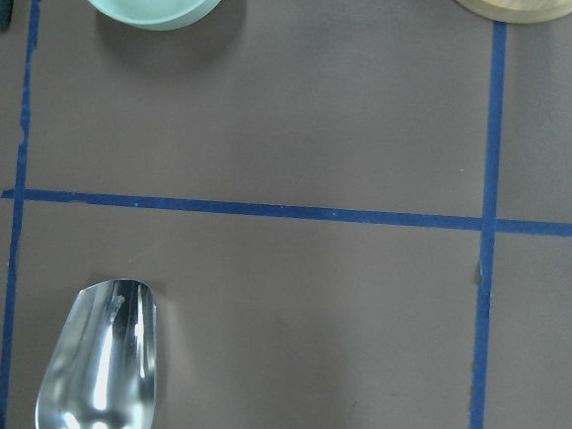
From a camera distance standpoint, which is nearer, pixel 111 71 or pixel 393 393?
pixel 393 393

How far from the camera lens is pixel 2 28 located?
1.351ft

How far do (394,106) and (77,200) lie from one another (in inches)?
11.22

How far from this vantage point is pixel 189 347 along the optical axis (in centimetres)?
38.8

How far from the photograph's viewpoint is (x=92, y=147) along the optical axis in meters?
0.40

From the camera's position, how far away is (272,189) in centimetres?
37.9

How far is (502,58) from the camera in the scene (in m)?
0.36

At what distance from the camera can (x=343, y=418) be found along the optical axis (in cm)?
37.1

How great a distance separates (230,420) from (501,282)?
0.807 feet

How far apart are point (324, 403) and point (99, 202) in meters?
0.26

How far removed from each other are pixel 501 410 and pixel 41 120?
0.46 metres

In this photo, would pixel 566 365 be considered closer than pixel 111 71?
Yes

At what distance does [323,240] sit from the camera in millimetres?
374

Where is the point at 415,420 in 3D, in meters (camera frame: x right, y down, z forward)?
(0.102, 0.162, 0.364)

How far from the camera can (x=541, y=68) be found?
0.35 m

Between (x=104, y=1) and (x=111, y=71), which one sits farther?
(x=111, y=71)

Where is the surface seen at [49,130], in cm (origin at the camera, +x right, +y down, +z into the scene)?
(-21.3, -7.5, 40.5)

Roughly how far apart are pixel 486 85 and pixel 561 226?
0.12 m

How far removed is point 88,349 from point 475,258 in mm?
322

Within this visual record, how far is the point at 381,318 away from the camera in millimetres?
368

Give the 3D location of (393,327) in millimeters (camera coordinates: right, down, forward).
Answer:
(86, 90, 366)
